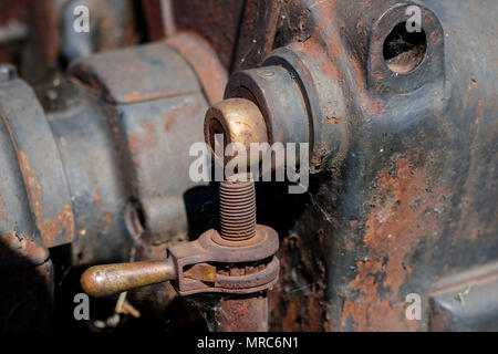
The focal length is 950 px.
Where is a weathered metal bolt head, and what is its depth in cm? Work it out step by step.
Position in the image: (235, 128)
Endpoints: (208, 144), (260, 112)
Size in pixels = sqrt((260 - 208)^2 + (144 - 112)^2) = 61 px
Real size: about 5.0 cm
Depth = focal length * real size / size in pixels = 950 * 5.0 / 61 = 77.9 cm
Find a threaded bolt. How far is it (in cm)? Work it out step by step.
Position in the image: (237, 209)
Endpoints: (236, 176), (237, 240)
Size in pixels = sqrt((237 - 236)^2 + (240 - 176)^2) = 64 px
Real size: about 5.3 cm
Depth = focal length * real size / size in pixels = 950 * 5.3 / 64 = 78.7 cm
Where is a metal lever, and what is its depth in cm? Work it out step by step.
Position in the image: (138, 276)
Endpoints: (81, 281), (215, 268)
Size in pixels = sqrt((215 - 81)^2 + (281 - 268)^2) = 135 px
Real size: about 10.9 cm
Depth = focal length * real size / size in pixels = 950 * 10.9 / 135 = 76.7 cm
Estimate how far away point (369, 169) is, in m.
0.805
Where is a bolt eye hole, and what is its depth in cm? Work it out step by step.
Position in the image: (404, 49)
Endpoints: (395, 72), (406, 24)
Size in pixels = sqrt((406 - 395)^2 + (72 - 24)^2) = 49 px
Real size: about 4.1 cm
Depth = focal length * real size / size in pixels = 950 * 4.1 / 49 = 79.5 cm
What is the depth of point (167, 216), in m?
0.901
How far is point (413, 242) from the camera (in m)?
0.872
